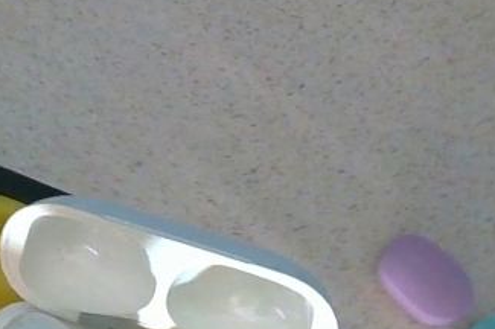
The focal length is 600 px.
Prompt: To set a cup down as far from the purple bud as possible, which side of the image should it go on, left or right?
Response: Left.

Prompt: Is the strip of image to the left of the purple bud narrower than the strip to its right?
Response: No.

